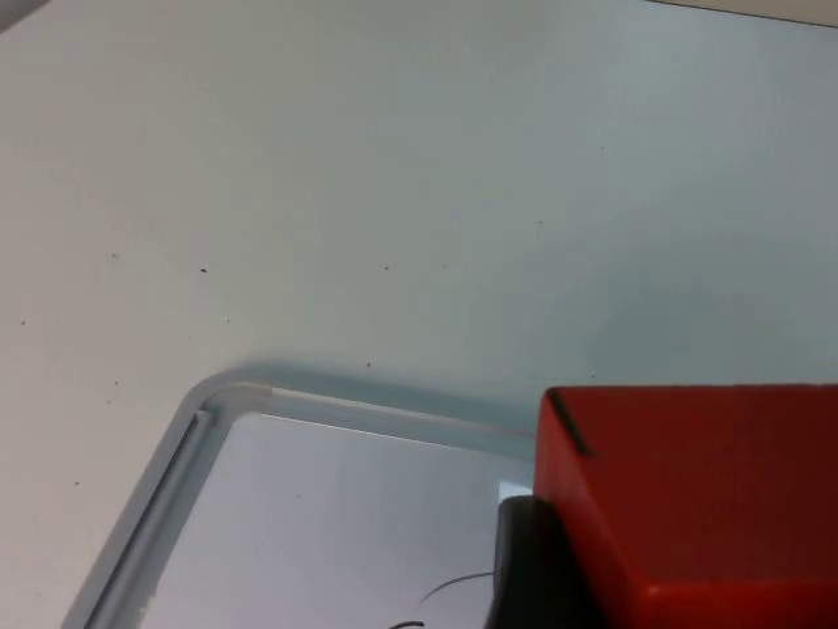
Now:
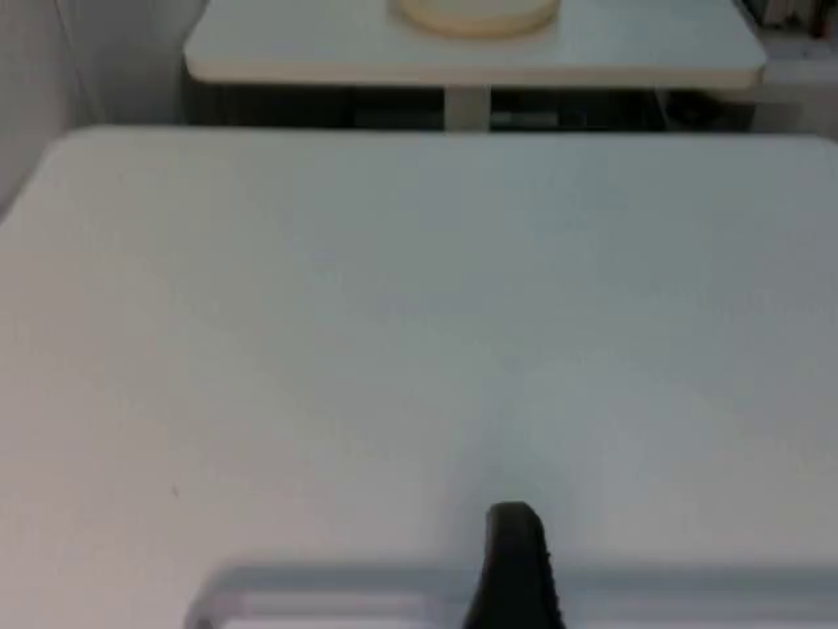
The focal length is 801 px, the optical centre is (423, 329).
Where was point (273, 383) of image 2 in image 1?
[356, 199]
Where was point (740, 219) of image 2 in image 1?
out of view
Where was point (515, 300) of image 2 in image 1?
[686, 160]
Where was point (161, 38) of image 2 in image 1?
out of view
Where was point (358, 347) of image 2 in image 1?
[472, 180]
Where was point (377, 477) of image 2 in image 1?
[482, 323]
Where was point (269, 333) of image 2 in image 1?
[359, 149]
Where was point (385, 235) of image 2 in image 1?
[520, 73]
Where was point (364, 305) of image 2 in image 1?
[485, 138]
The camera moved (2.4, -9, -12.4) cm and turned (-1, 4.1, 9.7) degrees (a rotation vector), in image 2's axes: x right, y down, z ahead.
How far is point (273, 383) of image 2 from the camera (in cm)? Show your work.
Match in image 1: (356, 199)
Lens distortion: small
Corrected for the turn = (356, 199) rotated by (1, -4.1, -9.7) degrees = (275, 202)
Shift in y = 202 − 383 = -181 px
Pixels from centre = 202 − 329 = -127 px
Depth = (focal length × move down − pixels from centre × move ahead) ÷ shift = (801 × (-9) − (-127) × (-12.4)) ÷ (-181) = (-7209 − 1574.8) ÷ (-181) = -8783.8 ÷ (-181) = 48.5 cm
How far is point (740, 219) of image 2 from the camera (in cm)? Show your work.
Match in image 1: out of view, so can't triangulate
Depth ≈ 58.9 cm
